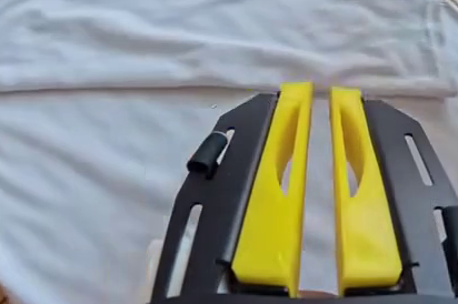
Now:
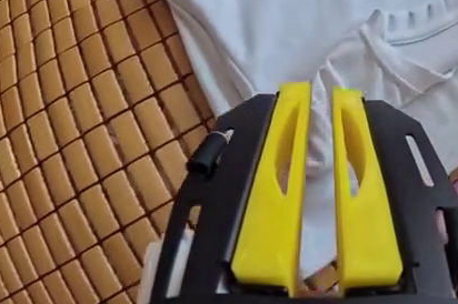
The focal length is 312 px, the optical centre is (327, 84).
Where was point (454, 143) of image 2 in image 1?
hidden
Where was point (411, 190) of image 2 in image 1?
on the gripper
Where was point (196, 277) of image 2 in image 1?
on the gripper
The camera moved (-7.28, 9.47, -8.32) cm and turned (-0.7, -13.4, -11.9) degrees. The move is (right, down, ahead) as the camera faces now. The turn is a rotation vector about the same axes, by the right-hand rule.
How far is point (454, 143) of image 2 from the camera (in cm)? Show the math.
Match in image 1: hidden, so can't triangulate
Estimated depth ≈ 29.1 cm
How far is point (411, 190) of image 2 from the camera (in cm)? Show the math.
Match in image 1: it moves with the camera, so can't triangulate
Estimated depth ≈ 7.9 cm
